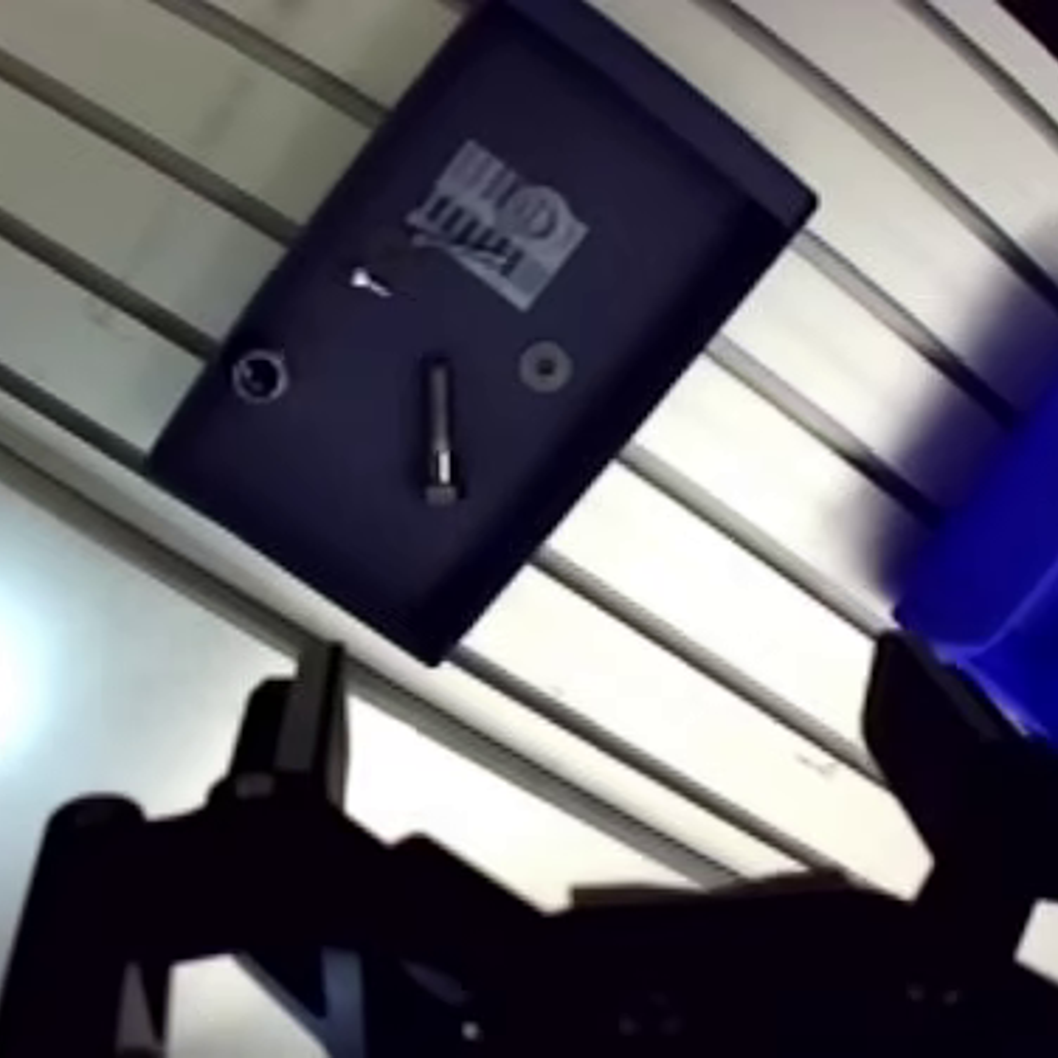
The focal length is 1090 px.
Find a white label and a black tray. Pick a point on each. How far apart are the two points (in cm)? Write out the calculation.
White label: at (496, 218), depth ≈ 34.8 cm
Black tray: at (642, 201), depth ≈ 34.7 cm
Difference across the image ≈ 5.0 cm
Depth difference = 34.8 - 34.7 = 0.1 cm
Distance = √(difference across the image² + depth difference²) = √(5.0² + 0.1²) = 5.0 cm
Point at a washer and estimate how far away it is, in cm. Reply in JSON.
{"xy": [550, 364], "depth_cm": 36.7}
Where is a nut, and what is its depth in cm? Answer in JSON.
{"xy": [254, 375], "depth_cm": 36.6}
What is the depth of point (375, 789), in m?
0.419
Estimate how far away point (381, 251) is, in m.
0.352
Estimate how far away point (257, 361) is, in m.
0.363
